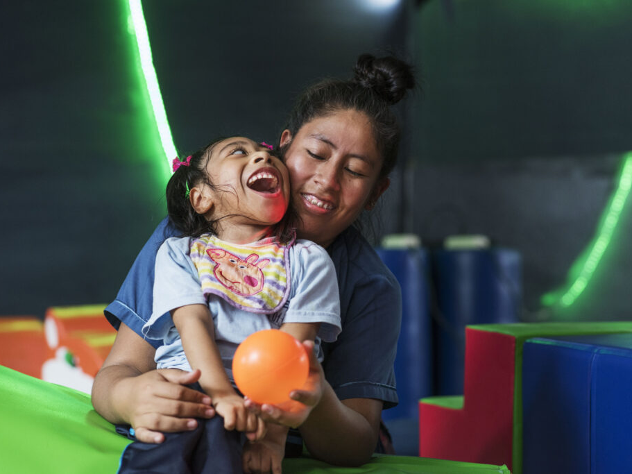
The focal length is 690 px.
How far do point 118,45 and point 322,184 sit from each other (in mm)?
1165

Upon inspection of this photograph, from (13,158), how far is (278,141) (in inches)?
34.5

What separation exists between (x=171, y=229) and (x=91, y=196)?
3.21ft

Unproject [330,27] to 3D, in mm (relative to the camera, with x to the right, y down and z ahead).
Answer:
(62, -884, 2926)

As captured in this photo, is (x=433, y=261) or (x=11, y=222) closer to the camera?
(x=11, y=222)

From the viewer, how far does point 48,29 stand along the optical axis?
1.89 meters

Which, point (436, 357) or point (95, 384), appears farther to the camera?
point (436, 357)

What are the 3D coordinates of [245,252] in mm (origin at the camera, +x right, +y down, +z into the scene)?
(-104, 24, 1027)

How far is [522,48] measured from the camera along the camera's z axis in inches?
149

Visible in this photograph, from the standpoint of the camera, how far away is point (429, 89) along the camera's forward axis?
405 centimetres

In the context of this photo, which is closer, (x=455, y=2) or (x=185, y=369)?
(x=185, y=369)

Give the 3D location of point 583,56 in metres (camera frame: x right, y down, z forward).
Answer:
(1.40, -0.94, 3.61)

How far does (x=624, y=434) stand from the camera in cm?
116

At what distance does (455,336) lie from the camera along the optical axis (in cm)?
329

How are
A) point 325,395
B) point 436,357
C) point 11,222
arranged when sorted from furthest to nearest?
point 436,357, point 11,222, point 325,395

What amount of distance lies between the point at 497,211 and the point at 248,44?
2.04 m

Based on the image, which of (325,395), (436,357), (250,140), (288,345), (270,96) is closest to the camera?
(288,345)

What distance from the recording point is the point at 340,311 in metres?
1.09

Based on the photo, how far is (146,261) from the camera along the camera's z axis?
1131mm

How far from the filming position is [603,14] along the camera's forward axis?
3.54 metres

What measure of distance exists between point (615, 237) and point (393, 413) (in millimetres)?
1558

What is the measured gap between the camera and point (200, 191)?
1097 mm

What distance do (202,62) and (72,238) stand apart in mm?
717
